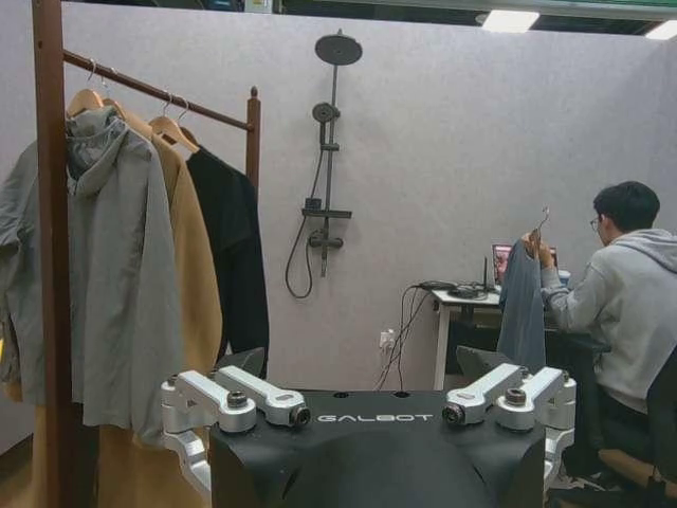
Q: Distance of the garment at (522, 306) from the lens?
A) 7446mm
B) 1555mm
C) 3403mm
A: B
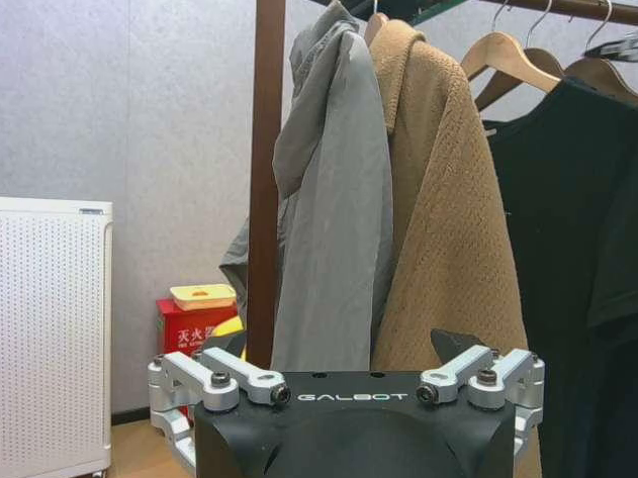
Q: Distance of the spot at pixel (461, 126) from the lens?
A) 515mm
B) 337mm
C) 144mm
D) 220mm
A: B
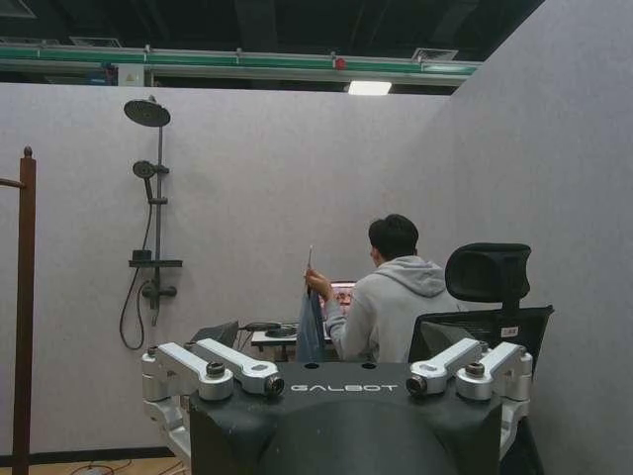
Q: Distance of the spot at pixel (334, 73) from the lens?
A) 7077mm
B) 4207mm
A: B
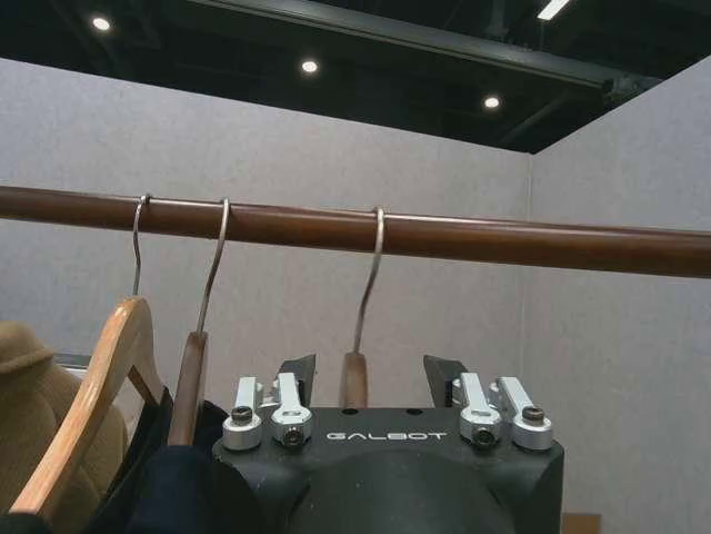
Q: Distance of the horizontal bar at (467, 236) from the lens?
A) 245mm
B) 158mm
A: A
